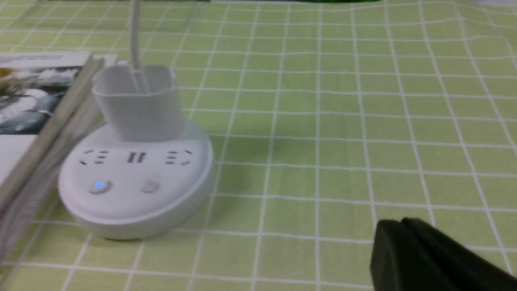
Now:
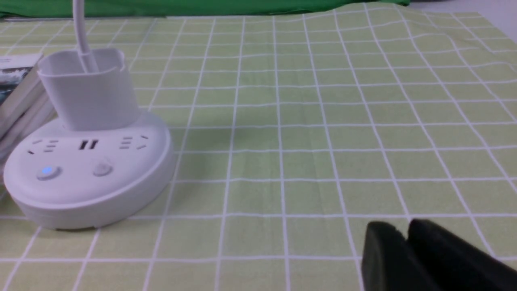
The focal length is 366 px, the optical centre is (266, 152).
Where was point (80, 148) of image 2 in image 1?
[128, 160]
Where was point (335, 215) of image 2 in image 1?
[367, 241]
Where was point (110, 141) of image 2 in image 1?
[157, 155]
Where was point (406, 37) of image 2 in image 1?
[459, 37]
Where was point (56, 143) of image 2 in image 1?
[106, 154]
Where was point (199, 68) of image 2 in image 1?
[240, 66]
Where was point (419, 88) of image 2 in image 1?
[467, 101]
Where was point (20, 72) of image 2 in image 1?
[71, 72]
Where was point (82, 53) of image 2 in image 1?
[134, 70]
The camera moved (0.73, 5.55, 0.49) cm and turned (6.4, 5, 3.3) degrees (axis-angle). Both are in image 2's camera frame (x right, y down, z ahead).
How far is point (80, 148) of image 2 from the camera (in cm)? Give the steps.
Same point in image 1: (128, 160)
Lens distortion: small
With the camera's turn undone = (128, 160) rotated by (-6.4, -5, -3.3) degrees = (90, 212)
Disparity in y = 212 − 148 = 64 px
Pixels from centre = 212 − 152 = 60 px
Depth = (focal length × move down − pixels from centre × move ahead) ÷ disparity = (366 × 5.55 − 60 × 0.49) ÷ 64 = (2031.3 − 29.4) ÷ 64 = 2001.9 ÷ 64 = 31.3 cm
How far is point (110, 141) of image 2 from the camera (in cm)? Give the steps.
Same point in image 1: (157, 155)
Lens distortion: small
With the camera's turn undone = (157, 155) rotated by (-6.4, -5, -3.3) degrees = (122, 204)
Disparity in y = 204 − 141 = 63 px
Pixels from centre = 204 − 152 = 52 px
Depth = (focal length × move down − pixels from centre × move ahead) ÷ disparity = (366 × 5.55 − 52 × 0.49) ÷ 63 = (2031.3 − 25.48) ÷ 63 = 2005.82 ÷ 63 = 31.8 cm
